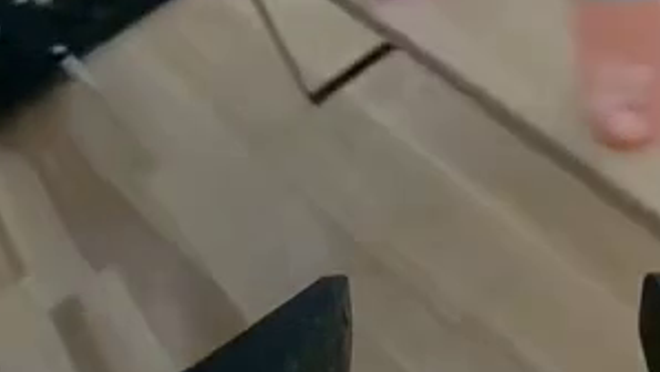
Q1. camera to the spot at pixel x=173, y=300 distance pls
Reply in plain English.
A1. Looks like 42.2 cm.

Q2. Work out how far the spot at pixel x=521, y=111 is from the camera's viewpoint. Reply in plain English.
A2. It's about 21.9 cm away.

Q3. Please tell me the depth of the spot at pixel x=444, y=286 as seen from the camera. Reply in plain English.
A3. Looks like 36.3 cm.

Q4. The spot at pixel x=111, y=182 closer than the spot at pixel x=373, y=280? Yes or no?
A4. No

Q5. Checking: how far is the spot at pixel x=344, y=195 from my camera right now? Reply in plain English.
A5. 42.5 cm, roughly.

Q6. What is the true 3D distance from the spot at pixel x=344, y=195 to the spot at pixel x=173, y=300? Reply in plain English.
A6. Estimated: 11.2 cm.

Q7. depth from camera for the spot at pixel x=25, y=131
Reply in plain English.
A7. It's about 57.7 cm away.

